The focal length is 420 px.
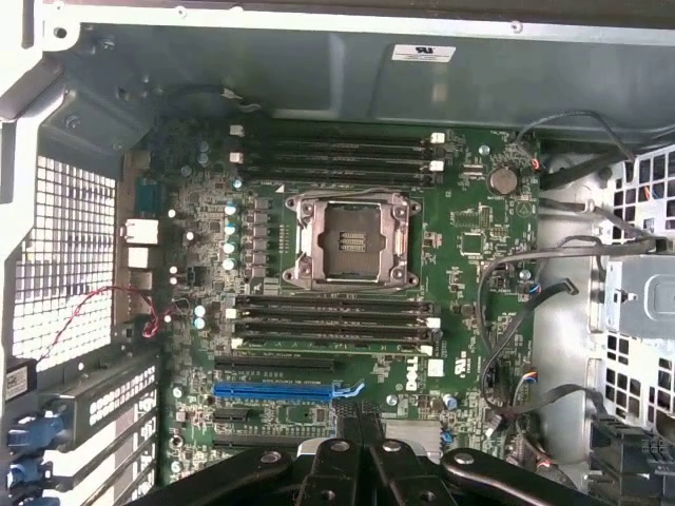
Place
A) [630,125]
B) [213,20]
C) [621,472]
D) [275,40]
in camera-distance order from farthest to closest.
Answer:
[630,125] > [621,472] > [275,40] > [213,20]

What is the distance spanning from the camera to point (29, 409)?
20.1 cm

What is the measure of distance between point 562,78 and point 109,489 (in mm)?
362

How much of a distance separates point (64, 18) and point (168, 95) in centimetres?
10.0

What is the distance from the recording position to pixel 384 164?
1.046ft

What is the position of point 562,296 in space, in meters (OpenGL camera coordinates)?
(0.184, -0.032, -0.336)

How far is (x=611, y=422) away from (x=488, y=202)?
0.17m

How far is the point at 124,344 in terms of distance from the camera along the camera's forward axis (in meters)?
0.30

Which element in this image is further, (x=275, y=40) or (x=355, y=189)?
(x=355, y=189)

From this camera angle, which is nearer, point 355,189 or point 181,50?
point 181,50

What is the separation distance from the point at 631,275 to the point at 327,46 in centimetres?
21.5

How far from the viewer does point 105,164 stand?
0.27 meters

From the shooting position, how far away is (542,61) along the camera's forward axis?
21.2 cm

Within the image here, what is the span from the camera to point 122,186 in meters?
0.29

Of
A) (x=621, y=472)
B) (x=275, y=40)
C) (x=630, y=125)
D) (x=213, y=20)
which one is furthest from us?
(x=630, y=125)

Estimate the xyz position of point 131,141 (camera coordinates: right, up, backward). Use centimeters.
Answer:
(-13.3, 7.5, -26.6)

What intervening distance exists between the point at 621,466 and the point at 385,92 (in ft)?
0.90

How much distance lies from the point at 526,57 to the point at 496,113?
0.08m

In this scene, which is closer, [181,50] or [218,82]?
[181,50]

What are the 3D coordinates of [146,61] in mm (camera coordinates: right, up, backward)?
(-104, 108, -225)

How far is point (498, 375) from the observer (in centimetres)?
31.6

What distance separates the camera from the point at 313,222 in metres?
0.32

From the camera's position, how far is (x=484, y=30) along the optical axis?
173 mm
